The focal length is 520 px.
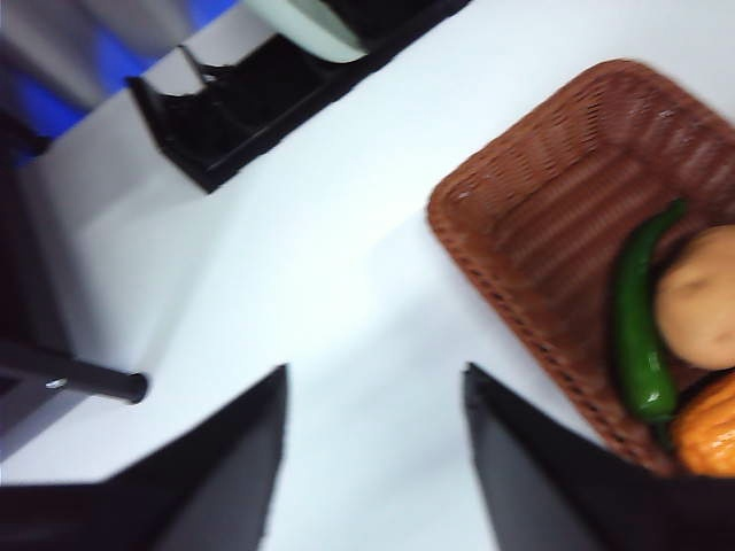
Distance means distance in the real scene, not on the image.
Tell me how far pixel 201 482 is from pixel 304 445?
1.184 ft

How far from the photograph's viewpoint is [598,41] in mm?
474

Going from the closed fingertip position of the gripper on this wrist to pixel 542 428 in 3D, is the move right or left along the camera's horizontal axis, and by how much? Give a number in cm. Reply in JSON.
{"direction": "right", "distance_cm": 3.0}

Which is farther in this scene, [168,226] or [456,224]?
[168,226]

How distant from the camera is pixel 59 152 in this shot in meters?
0.64

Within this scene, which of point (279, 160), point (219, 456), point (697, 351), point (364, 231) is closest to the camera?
point (219, 456)

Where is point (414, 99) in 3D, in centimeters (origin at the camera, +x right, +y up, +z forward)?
(3.7, 17.5, 51.4)

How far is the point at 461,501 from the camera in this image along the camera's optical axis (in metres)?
0.38

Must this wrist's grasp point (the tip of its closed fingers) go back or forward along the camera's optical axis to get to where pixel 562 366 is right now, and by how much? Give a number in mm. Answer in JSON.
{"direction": "forward", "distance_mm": 196}

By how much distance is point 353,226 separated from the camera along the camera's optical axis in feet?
1.59

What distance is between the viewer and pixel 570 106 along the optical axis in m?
0.39

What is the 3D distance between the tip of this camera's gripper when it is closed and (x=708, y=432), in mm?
259

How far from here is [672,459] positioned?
12.73 inches

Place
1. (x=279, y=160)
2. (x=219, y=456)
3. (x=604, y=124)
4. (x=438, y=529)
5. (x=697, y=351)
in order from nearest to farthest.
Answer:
(x=219, y=456) → (x=697, y=351) → (x=438, y=529) → (x=604, y=124) → (x=279, y=160)

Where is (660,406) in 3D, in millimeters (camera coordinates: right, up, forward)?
(174, -80, 320)

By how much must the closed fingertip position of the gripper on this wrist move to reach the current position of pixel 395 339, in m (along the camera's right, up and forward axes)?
(0.016, -0.025, 0.299)

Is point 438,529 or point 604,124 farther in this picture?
point 604,124

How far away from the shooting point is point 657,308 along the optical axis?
33.3 centimetres

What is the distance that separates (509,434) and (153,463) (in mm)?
61

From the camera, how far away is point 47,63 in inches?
23.15

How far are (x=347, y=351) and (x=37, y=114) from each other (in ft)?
1.69

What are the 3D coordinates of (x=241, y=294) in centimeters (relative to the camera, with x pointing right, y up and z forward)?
(-12.7, -1.7, 49.3)

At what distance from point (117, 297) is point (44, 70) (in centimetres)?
28.7

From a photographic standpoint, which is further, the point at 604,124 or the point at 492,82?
the point at 492,82

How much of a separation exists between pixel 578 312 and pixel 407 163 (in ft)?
0.68

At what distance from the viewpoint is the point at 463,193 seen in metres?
0.40

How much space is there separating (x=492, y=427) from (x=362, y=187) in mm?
410
